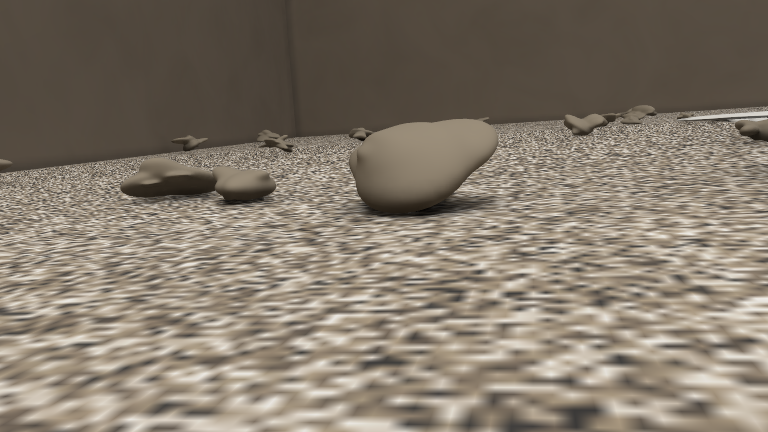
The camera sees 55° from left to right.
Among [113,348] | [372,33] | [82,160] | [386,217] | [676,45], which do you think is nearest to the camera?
[113,348]

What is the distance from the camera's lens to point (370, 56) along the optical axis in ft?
13.802

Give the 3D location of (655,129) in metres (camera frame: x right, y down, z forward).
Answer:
(0.676, -0.215, 1.833)

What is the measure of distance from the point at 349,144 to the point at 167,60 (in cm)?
97.8

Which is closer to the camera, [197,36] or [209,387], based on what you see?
[209,387]

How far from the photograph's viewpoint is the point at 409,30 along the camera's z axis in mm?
4143

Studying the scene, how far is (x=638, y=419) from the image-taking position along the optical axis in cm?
16.9

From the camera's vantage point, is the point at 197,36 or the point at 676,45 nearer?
the point at 197,36

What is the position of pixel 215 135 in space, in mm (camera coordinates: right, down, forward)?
(-747, -357, 3262)

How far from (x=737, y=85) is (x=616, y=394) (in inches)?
163.04

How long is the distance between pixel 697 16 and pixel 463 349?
161.38 inches

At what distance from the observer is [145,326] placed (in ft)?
0.925

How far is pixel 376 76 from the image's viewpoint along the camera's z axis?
4.216m

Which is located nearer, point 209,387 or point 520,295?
point 209,387

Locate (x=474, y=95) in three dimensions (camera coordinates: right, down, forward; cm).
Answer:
(50.7, -67.5, 412.2)

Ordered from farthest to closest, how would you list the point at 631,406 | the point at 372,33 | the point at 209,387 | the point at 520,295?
the point at 372,33 → the point at 520,295 → the point at 209,387 → the point at 631,406

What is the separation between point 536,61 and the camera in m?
4.031

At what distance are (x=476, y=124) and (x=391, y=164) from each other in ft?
0.283

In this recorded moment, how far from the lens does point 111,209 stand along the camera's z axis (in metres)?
0.752

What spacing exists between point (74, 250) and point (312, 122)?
3.889m

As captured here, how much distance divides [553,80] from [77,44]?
2.565 metres

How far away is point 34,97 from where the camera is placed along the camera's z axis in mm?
2089

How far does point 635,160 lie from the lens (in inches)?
35.92
